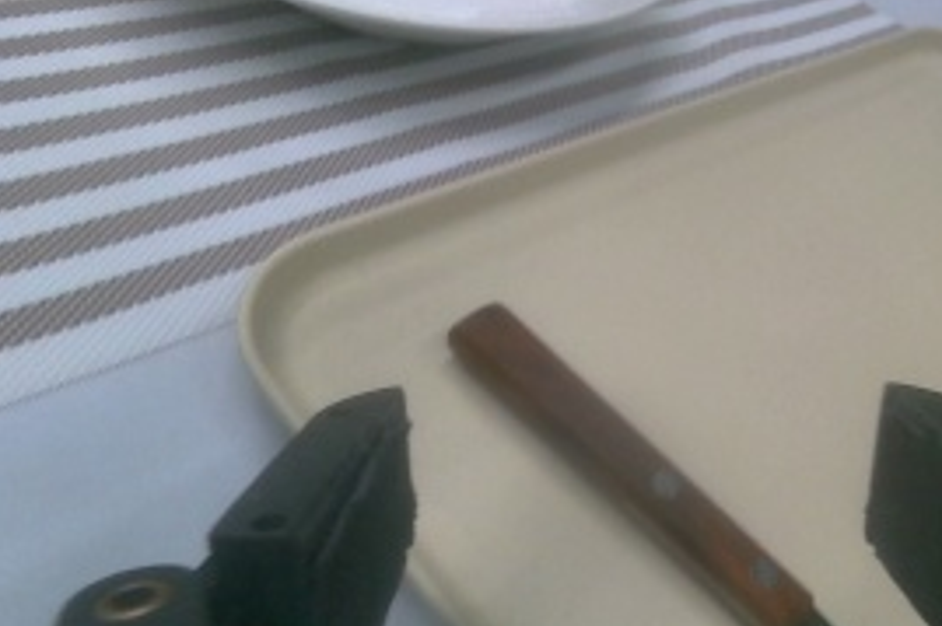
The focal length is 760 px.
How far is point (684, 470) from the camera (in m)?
0.177
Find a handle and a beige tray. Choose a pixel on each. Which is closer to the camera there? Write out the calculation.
Handle: at (513, 361), depth ≈ 17.6 cm
Beige tray: at (891, 218), depth ≈ 26.5 cm
Compare the depths: 17.6 < 26.5
Closer: handle
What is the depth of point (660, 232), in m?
0.231
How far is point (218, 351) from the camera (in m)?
0.173
